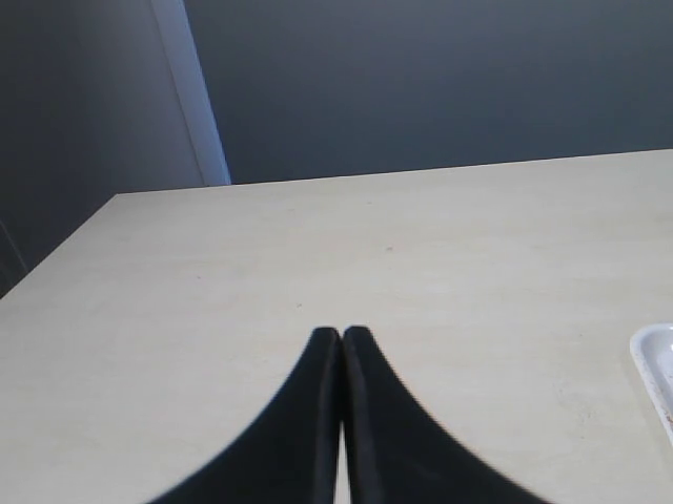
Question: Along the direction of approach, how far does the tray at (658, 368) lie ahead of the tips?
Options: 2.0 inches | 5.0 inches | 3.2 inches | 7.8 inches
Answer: 7.8 inches

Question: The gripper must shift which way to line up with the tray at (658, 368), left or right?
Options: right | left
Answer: right

